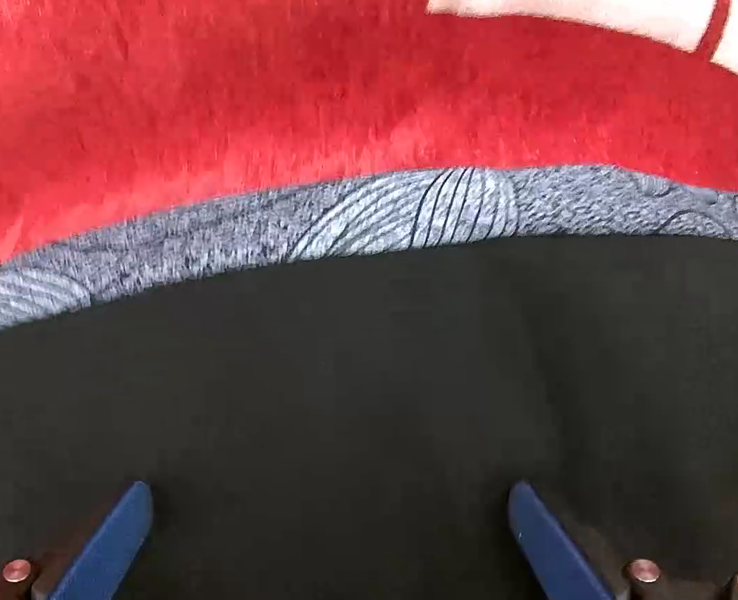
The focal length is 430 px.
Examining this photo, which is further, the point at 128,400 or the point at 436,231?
the point at 436,231

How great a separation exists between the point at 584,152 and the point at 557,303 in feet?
0.292

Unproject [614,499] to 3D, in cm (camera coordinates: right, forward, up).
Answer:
(7.4, 10.1, -5.5)

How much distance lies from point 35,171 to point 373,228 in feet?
0.535

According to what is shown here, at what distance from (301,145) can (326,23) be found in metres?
0.054

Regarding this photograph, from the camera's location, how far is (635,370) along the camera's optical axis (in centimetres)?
12.3

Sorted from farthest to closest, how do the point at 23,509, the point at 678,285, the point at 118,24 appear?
the point at 678,285, the point at 118,24, the point at 23,509

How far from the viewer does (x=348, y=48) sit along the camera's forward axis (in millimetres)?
149

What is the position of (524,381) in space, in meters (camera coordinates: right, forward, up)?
(0.047, 0.121, -0.023)

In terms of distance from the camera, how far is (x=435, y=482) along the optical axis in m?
0.107

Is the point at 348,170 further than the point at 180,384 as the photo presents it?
Yes

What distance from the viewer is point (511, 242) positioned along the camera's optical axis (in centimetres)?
14.8

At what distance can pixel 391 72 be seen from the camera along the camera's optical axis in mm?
161

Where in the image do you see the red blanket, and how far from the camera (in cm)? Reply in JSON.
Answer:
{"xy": [186, 57], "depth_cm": 13.6}

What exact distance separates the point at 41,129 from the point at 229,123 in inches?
3.41

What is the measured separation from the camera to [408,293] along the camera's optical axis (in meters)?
0.137

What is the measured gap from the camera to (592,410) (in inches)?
4.56

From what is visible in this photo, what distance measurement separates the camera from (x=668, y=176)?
6.95 inches
